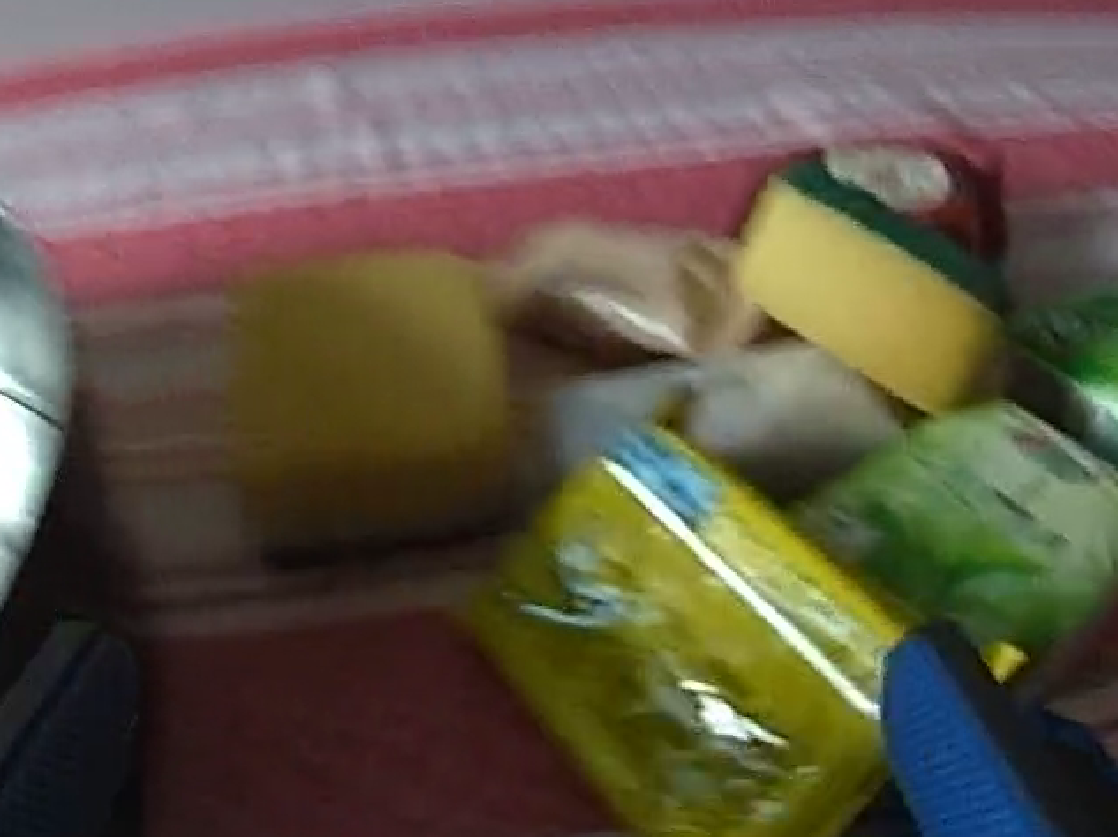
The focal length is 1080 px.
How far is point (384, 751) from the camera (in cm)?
17.7
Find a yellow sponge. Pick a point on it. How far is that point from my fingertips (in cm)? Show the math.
Where the fingertips would meet: at (504, 630), depth ≈ 13.1 cm
Yellow sponge: at (362, 362), depth ≈ 21.6 cm
Ahead = object depth - fingertip depth = 21.6 - 13.1 = 8.5 cm
Right of the fingertips ≈ -2.8 cm
Down from the fingertips ≈ -3.2 cm
Distance = √(ahead² + right² + down²) = √(8.5² + (-2.8)² + (-3.2)²) = 9.5 cm
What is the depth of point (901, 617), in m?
0.148
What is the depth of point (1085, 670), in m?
0.178
